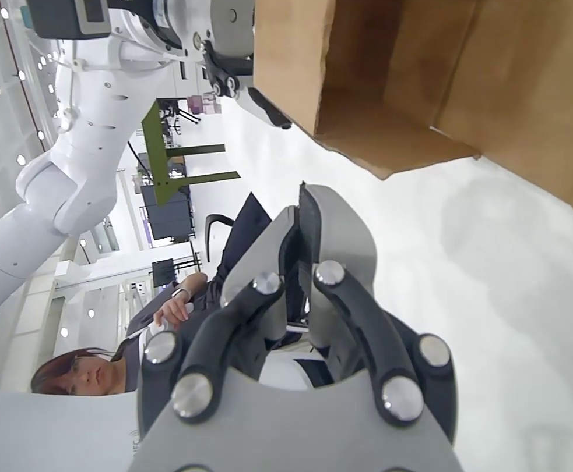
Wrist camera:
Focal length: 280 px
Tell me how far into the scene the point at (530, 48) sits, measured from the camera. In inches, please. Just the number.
3.6
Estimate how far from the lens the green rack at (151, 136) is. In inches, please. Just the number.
31.5
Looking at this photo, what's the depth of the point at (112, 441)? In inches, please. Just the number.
12.8
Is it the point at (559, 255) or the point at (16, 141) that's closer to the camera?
point at (559, 255)
